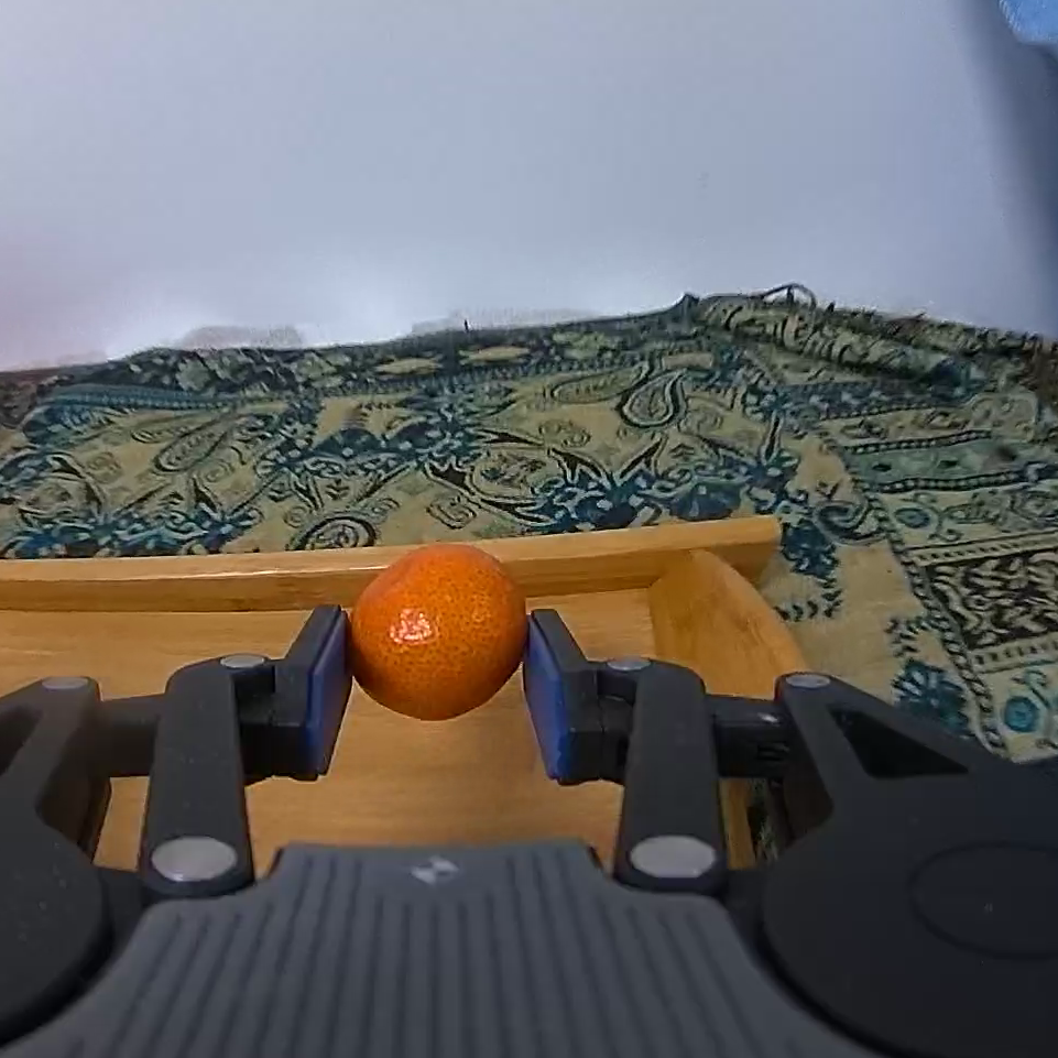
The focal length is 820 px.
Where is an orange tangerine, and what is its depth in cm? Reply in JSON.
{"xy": [439, 643], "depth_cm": 13.1}
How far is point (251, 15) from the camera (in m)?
0.484
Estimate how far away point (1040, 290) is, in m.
0.508
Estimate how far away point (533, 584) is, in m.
0.254
